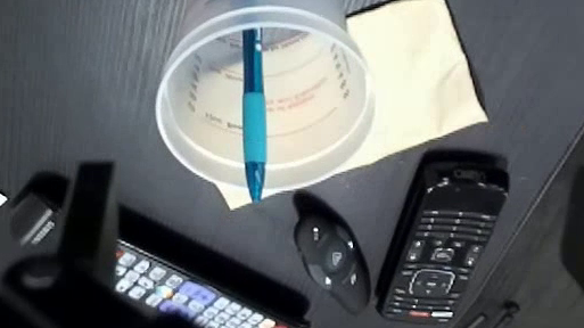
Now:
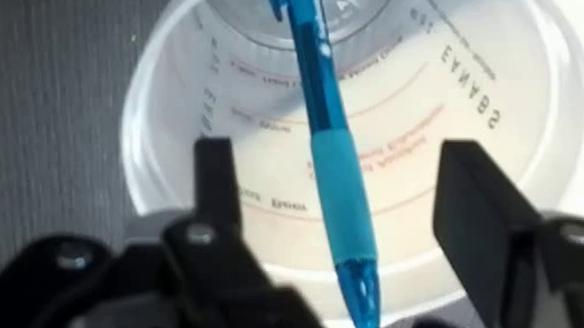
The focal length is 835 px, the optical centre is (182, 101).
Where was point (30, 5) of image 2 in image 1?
out of view
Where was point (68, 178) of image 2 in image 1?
[93, 82]
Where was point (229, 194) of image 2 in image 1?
on the gripper
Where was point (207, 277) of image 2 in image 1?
on the gripper
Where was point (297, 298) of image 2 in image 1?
on the gripper
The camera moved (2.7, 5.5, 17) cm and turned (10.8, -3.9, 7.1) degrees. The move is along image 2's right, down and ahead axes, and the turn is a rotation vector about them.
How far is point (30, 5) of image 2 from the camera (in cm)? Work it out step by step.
In image 1: out of view, so can't triangulate
Depth by eye: about 27.1 cm
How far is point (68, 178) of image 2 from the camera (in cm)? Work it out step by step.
In image 1: (93, 82)
Lens distortion: small
Without the rotation = (93, 82) rotated by (-10.8, 3.9, -7.1) degrees = (157, 248)
Parallax in x = 157 - 68 = 89 px
Pixels from centre = 157 - 182 = -25 px
Depth = (focal length * move right - pixels from centre * move ahead) / parallax = (835 * 2.7 - (-25) * 17) / 89 = (2254.5 - (-425)) / 89 = 2679.5 / 89 = 30.1 cm
